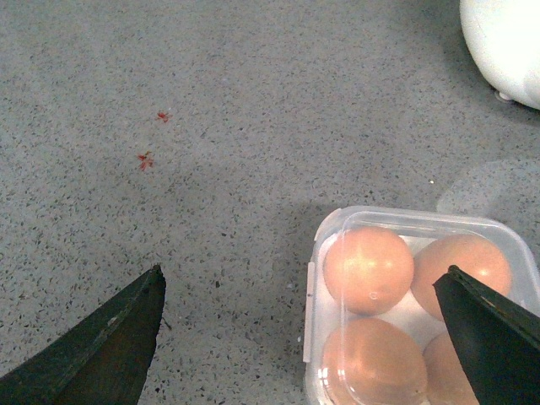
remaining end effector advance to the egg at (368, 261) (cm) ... 3.6
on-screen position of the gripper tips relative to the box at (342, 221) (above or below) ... below
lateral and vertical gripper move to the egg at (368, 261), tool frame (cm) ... 3.4 right, 2.3 down
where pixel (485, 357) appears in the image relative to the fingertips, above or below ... below
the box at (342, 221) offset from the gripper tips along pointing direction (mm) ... 55
